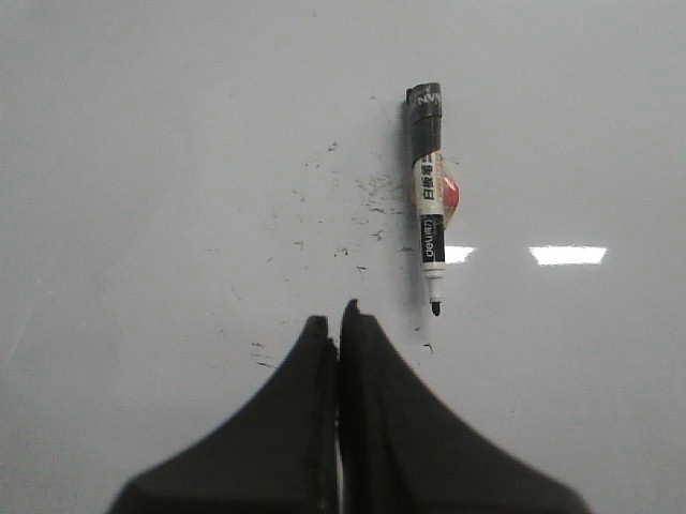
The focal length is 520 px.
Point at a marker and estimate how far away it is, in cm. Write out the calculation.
Pixel: (422, 99)
Edge pixels: (423, 85), (429, 301)
Size in the image = √((429 − 423)² + (301 − 85)²) = 216 px
Actual size ≈ 12.7 cm
Distance from the camera = focal length × actual size ÷ size in the image = 520 × 12.7 ÷ 216 = 30.6 cm
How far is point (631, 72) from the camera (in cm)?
32.7
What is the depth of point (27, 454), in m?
0.326
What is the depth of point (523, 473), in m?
0.064
